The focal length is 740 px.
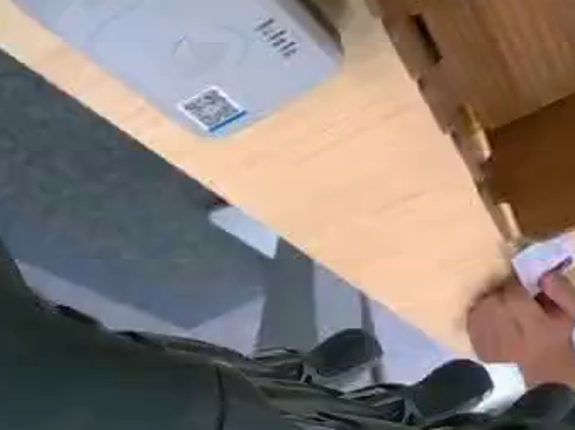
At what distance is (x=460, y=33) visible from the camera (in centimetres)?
29.1

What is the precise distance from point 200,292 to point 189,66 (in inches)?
70.87

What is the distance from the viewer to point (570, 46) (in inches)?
11.33

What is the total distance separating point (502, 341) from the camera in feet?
2.07

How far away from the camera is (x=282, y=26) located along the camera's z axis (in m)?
0.32

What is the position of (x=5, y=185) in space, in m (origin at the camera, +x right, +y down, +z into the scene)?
(-0.547, -0.060, 1.637)

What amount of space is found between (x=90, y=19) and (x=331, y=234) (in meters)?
0.25

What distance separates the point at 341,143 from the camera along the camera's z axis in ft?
1.44

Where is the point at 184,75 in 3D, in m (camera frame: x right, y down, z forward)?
(-0.043, -0.062, 0.340)

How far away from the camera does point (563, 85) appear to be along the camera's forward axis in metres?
0.30

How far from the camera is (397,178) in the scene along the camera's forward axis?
1.559 feet

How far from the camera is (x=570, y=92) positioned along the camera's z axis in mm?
301

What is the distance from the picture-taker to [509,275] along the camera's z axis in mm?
618

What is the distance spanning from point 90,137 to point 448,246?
111.1cm

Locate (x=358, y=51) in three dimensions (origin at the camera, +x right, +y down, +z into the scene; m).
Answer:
(0.037, -0.084, 0.379)
